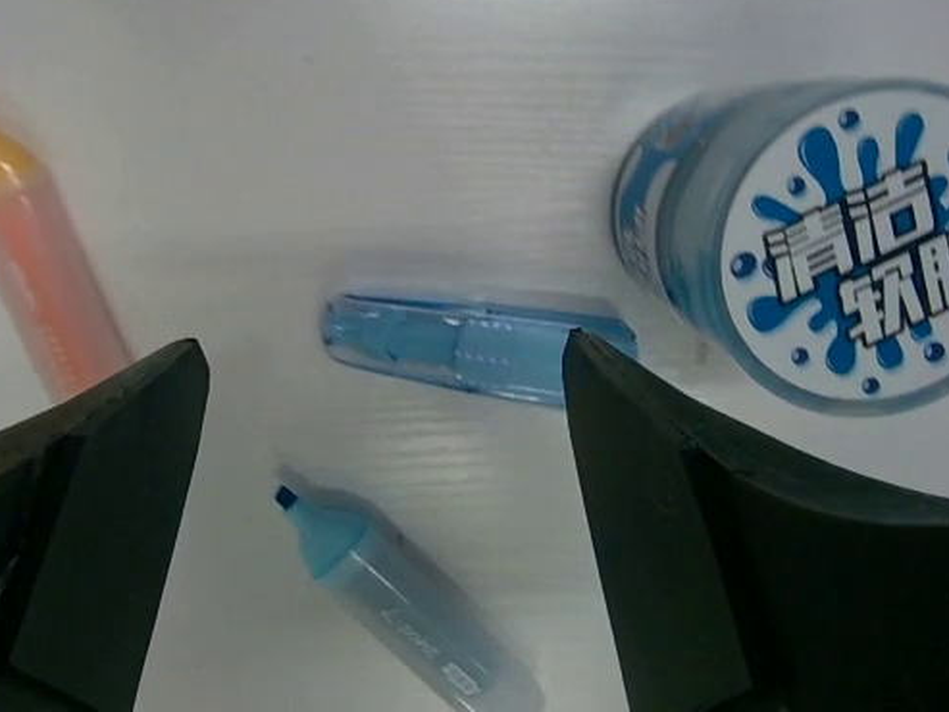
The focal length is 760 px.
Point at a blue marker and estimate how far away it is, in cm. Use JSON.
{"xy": [360, 562], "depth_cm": 21.5}
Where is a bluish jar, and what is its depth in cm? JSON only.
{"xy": [826, 226], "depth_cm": 13.6}
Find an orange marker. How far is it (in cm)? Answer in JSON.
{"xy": [6, 193], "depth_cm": 19.7}
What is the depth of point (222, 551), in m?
0.228
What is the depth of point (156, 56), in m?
0.201
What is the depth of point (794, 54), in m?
0.200
